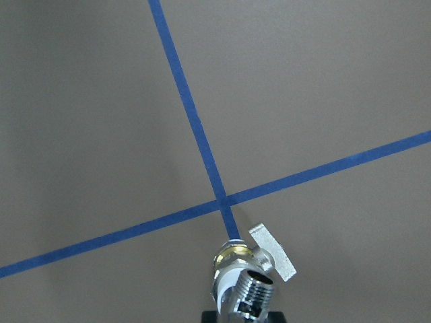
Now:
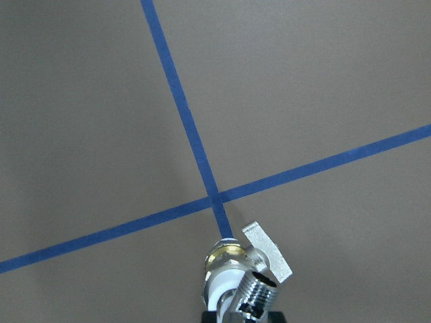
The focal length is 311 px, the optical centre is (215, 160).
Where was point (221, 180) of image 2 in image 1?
[229, 184]
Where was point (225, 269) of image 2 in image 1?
[233, 268]
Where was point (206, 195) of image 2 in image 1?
[214, 198]
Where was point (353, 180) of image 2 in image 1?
[355, 184]
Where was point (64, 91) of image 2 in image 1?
[80, 100]
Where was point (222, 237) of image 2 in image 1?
[230, 238]
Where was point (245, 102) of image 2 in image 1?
[251, 110]
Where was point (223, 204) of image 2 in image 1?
[231, 206]
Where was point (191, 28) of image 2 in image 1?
[200, 40]
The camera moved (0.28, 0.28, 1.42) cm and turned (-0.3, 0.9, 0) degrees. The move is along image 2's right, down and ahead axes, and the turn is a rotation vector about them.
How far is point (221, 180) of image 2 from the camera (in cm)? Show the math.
In image 1: (229, 184)
Lens distortion: small
Corrected for the turn = (229, 184) rotated by (0.3, -0.9, 0) degrees = (224, 182)
Shift in x = 224 − 221 = 3 px, too small to triangulate
Estimated depth ≈ 27.1 cm
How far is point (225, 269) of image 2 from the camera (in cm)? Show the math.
In image 1: (233, 268)
Lens distortion: small
Corrected for the turn = (233, 268) rotated by (0.3, -0.9, 0) degrees = (228, 266)
Shift in x = 228 − 225 = 3 px, too small to triangulate
Estimated depth ≈ 20.7 cm
